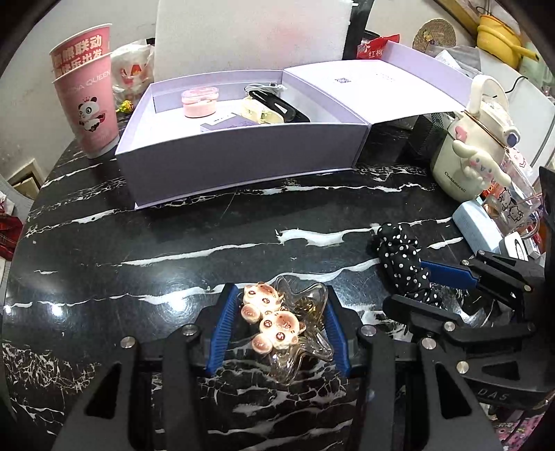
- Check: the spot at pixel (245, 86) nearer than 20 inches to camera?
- yep
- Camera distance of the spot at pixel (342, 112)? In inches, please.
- about 7.9 inches
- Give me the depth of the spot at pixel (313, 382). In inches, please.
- about 3.9 inches
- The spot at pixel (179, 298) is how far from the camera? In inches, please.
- about 4.7 inches
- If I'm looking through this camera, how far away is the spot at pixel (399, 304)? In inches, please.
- about 4.3 inches
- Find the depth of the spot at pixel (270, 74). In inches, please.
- about 11.1 inches
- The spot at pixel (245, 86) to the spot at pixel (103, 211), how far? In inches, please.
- about 11.2 inches
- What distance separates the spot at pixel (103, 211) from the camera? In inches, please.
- about 5.9 inches
